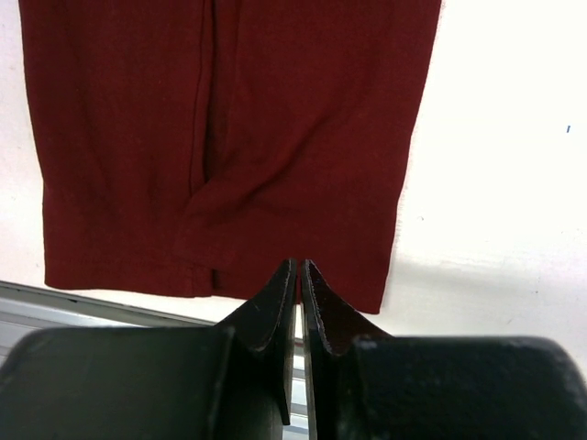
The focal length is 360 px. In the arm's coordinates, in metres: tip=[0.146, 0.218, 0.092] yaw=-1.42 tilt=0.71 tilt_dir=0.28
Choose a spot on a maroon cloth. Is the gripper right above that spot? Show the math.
Maroon cloth: pixel (221, 139)
Where the gripper would land: (312, 232)
Offset right in the picture ~ -0.054 m
Offset up in the picture ~ 0.058 m
Picture right, in the arm's axes = (cos(yaw), sin(yaw)) = (cos(-1.42), sin(-1.42)) = (0.150, -0.989)
Picture up, in the arm's axes = (-sin(yaw), cos(yaw)) = (0.989, 0.150)
Move = offset right * picture right + offset up * picture up = -0.054 * (0.150, -0.989) + 0.058 * (0.989, 0.150) = (0.049, 0.062) m
Target = tip + move = (0.146, 0.218) + (0.049, 0.062) = (0.195, 0.280) m
Distance to move = sqrt(0.049**2 + 0.062**2) = 0.079 m
Lined up (within 0.02 m)? 0.079 >= 0.02, so no
